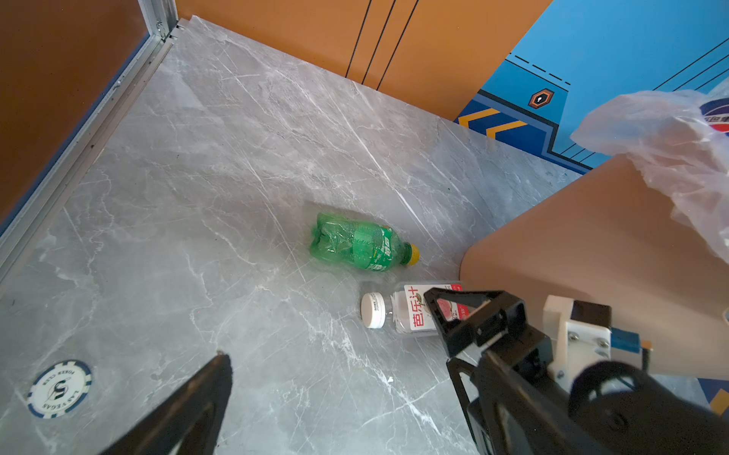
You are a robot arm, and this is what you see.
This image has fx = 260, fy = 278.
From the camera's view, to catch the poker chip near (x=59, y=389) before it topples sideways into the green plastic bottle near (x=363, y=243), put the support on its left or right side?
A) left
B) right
B)
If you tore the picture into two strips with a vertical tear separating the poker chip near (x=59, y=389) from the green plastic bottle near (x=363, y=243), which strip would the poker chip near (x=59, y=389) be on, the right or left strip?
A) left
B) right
A)
